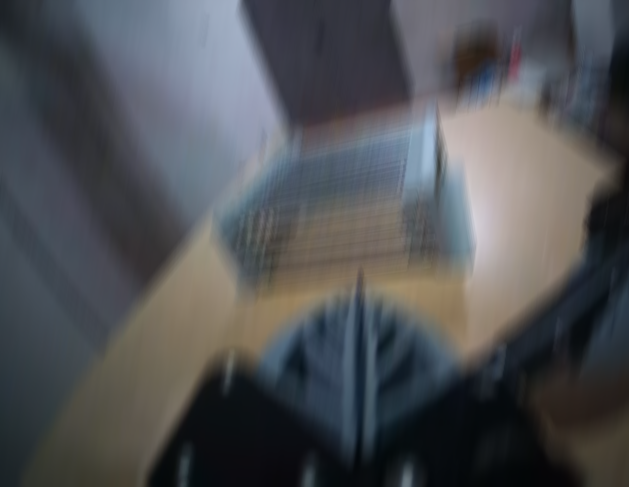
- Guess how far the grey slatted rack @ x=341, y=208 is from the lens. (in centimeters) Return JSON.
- {"estimate_cm": 32.9}
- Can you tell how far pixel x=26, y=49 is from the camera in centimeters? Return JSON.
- {"estimate_cm": 143.0}
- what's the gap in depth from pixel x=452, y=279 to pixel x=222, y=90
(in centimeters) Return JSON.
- {"estimate_cm": 283.2}
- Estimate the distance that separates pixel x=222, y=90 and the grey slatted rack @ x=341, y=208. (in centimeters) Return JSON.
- {"estimate_cm": 321.8}
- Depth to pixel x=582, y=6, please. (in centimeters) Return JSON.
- {"estimate_cm": 265.8}
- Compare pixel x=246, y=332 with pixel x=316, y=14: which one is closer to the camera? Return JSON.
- {"estimate": "pixel x=246, y=332"}
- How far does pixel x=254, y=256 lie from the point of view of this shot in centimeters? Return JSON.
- {"estimate_cm": 39.2}
